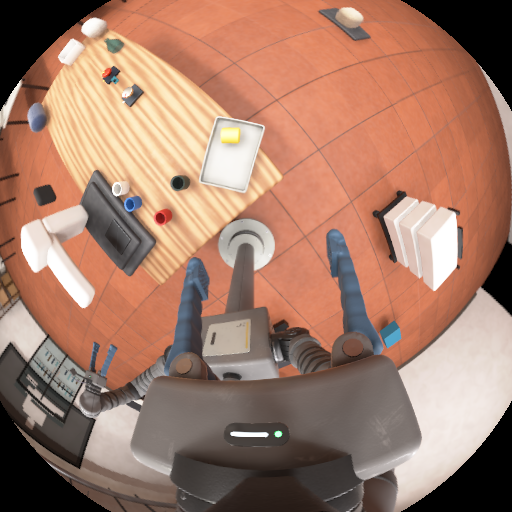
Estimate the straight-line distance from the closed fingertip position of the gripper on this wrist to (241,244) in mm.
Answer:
1380

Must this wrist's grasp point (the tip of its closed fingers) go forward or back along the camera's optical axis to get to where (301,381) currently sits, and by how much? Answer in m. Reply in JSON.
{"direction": "back", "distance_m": 0.131}

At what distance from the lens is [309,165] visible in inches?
54.80

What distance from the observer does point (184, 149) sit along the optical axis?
67.0 cm

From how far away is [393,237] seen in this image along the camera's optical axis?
1447mm

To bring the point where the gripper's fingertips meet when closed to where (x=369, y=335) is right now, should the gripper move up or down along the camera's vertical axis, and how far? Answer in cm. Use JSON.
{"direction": "down", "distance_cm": 3.5}

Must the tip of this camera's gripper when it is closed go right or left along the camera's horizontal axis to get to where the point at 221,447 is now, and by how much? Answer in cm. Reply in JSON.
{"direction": "left", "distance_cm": 1.9}

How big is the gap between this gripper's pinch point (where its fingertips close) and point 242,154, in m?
0.683

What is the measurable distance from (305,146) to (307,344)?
60.01 inches

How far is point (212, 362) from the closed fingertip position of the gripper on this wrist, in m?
0.511

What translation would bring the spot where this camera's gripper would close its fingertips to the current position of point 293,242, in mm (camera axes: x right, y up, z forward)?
(358, 133, 1530)

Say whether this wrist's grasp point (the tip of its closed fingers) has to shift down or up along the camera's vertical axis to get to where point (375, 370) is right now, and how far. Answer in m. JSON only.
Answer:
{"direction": "down", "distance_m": 0.036}

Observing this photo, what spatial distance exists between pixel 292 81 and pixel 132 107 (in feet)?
4.468

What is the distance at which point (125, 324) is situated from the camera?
2286 mm

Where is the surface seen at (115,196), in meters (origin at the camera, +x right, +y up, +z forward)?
(-0.755, 0.320, 0.705)

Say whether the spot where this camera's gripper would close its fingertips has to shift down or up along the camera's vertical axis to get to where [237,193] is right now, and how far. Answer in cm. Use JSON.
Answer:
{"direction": "up", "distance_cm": 28.5}

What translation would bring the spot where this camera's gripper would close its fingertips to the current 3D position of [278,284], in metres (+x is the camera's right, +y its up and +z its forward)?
(0.238, -0.311, 1.736)

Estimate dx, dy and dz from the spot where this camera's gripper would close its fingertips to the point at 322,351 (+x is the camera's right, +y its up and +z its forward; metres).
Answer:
(0.156, -0.236, 0.197)

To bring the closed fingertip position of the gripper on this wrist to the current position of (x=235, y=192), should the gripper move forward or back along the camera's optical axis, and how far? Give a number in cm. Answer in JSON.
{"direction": "forward", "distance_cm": 59.1}

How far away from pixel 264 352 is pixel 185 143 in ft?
2.986
